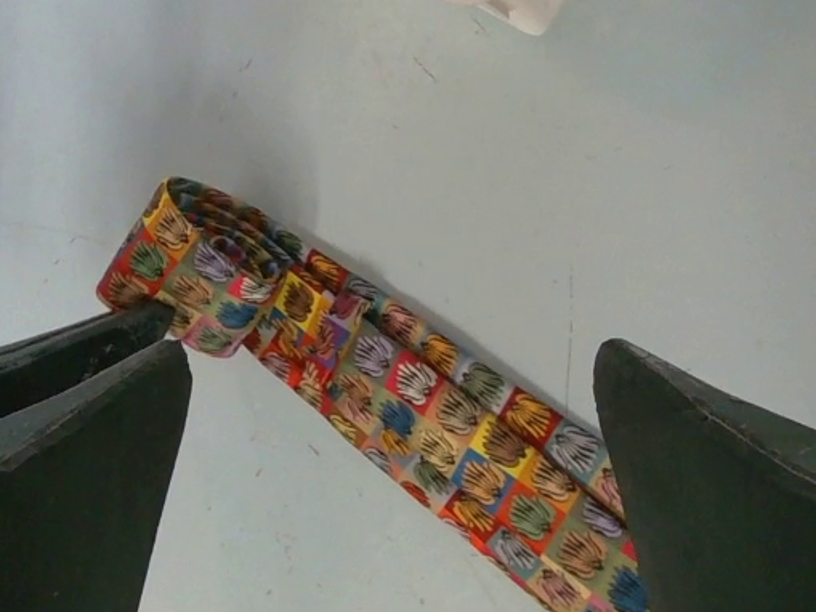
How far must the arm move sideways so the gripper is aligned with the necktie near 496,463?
right 0.044 metres
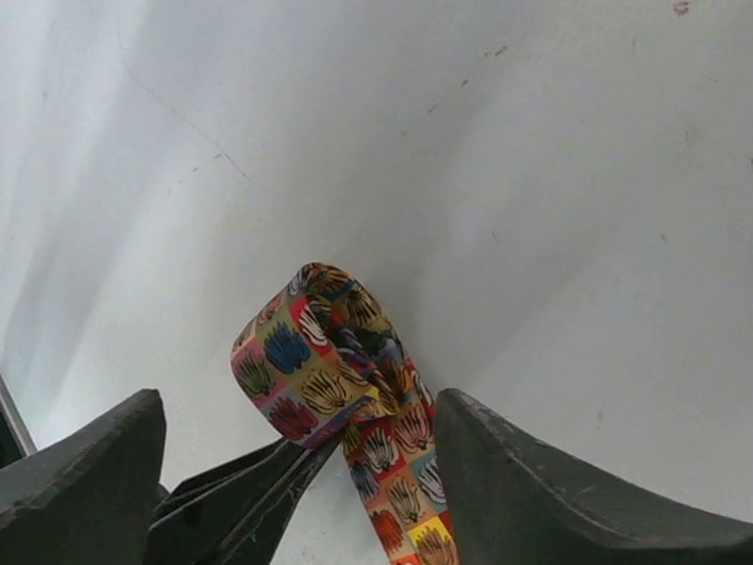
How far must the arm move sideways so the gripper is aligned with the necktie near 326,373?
right 0.011 metres
